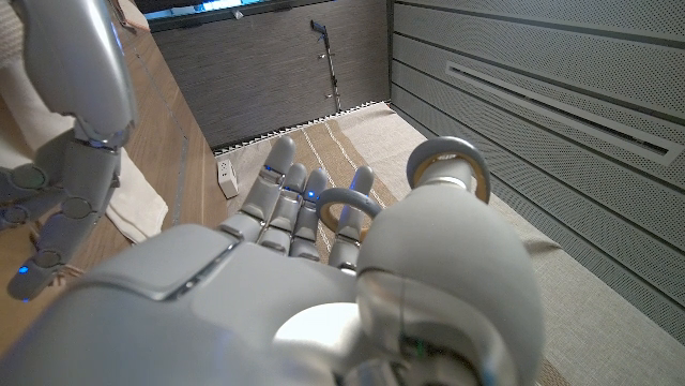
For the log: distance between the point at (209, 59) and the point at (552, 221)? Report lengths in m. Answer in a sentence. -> The distance separating the point at (209, 59) and the point at (552, 221) is roughly 2.40 m.
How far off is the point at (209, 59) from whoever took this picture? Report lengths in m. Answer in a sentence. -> The distance from the camera to the point at (209, 59) is 1.69 m.
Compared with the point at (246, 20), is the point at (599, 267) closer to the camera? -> Yes
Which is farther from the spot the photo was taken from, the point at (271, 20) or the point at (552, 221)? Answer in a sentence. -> Looking at the point at (271, 20) and the point at (552, 221), the one further back is the point at (271, 20).
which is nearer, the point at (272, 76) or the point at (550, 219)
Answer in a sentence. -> Measured from the camera, the closer of the point at (272, 76) and the point at (550, 219) is the point at (550, 219).
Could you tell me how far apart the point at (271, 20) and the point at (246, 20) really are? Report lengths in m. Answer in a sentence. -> The straight-line distance between the point at (271, 20) and the point at (246, 20) is 0.17 m.
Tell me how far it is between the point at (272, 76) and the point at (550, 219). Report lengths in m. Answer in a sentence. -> The Euclidean distance from the point at (272, 76) to the point at (550, 219) measures 2.10 m.
